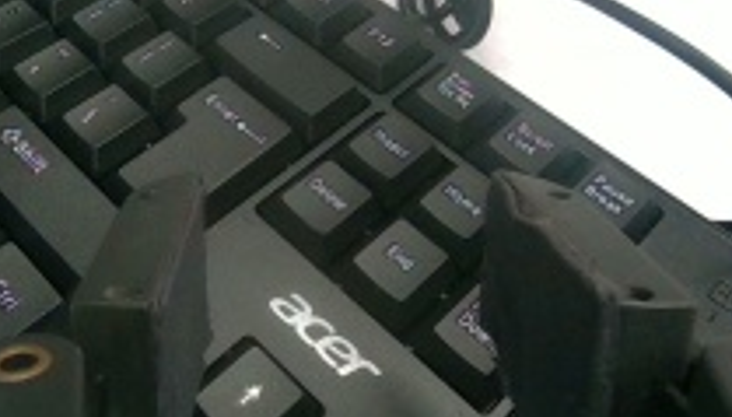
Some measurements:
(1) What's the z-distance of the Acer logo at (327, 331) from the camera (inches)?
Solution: 5
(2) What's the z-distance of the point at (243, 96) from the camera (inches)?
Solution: 6
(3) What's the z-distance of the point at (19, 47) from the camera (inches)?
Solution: 6
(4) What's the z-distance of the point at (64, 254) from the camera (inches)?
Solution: 5
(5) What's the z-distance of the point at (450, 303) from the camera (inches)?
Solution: 6
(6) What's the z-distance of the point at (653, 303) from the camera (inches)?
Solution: 3
